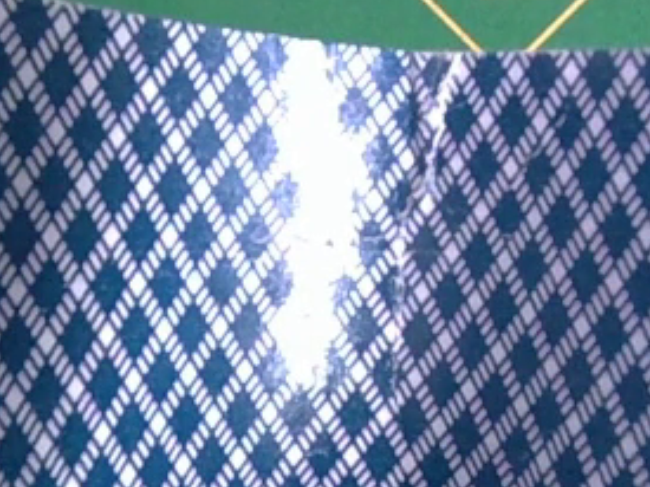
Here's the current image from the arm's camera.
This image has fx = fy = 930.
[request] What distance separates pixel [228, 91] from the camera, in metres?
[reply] 0.060 m
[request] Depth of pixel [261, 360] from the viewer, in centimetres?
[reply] 6.1 cm
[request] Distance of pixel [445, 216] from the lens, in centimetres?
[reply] 6.0 cm
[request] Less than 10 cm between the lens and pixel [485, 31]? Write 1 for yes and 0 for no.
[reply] 0
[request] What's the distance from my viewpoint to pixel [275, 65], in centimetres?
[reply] 6.0 cm
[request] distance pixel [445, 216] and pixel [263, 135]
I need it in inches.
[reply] 0.5 in
